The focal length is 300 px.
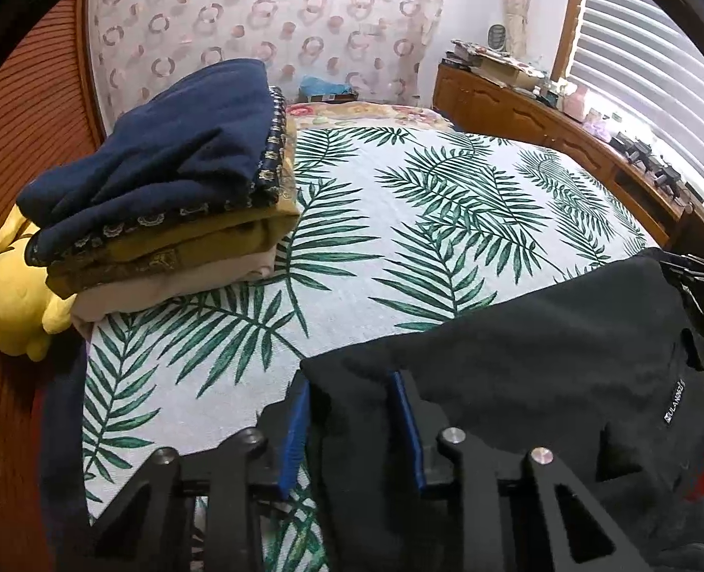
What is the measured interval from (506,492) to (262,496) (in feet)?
0.21

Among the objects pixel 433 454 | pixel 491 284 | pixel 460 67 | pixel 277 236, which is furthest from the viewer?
pixel 460 67

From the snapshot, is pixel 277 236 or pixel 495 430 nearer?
pixel 495 430

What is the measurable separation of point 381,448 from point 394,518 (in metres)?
0.03

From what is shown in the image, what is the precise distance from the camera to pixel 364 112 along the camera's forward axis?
1.18m

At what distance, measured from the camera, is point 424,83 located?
183.6 centimetres

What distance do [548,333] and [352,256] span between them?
12.8 cm

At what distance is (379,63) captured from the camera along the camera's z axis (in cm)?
162.2

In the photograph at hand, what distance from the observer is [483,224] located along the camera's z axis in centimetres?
22.3

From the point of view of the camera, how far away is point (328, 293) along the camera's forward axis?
0.16 metres

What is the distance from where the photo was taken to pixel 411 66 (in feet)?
5.51

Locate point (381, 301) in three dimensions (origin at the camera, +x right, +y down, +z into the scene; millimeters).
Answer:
(16, 8, 163)

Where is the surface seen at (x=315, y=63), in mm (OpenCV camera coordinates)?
(-243, -1457, 1534)

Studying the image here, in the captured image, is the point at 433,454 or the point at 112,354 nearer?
the point at 433,454

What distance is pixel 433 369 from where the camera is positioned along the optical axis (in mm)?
127

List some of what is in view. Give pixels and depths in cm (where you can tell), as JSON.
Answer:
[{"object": "black garment", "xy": [528, 349], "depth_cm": 13.4}, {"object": "yellow plush toy", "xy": [13, 290]}, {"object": "palm-leaf bedspread", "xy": [406, 214], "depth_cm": 21.9}]

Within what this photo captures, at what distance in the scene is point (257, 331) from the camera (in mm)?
142

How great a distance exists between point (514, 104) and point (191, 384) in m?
1.90
